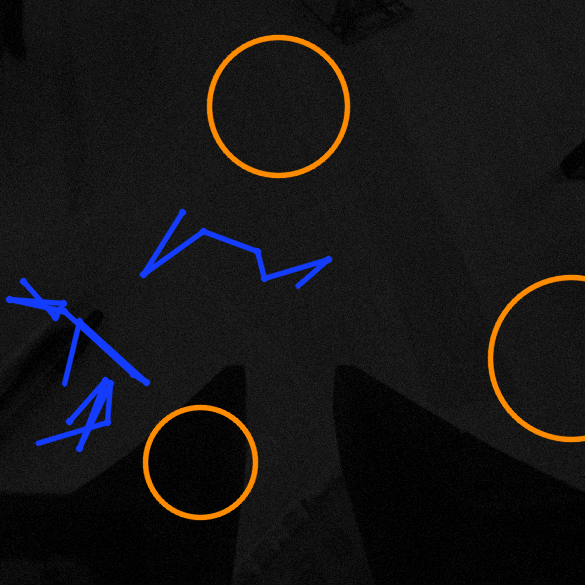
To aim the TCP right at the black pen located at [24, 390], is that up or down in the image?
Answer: down
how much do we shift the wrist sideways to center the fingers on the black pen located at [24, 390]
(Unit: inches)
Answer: left 3.5
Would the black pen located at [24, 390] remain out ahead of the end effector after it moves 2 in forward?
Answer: yes
